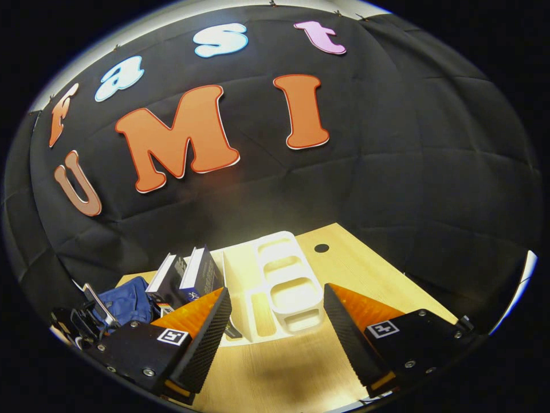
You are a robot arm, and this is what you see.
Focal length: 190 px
Of the rack near [277, 278] and point [196, 168], the one sitting further away is point [196, 168].
Looking at point [179, 304] and the bag near [130, 301], what sits nearer the lens is point [179, 304].
Along the camera's viewing axis, point [146, 302] is 13.4 in out.
The straight-line distance between the bag near [130, 301] and the rack near [277, 278] is 18.2 in.
The distance from point [179, 304] to point [362, 93] is 34.0 in.
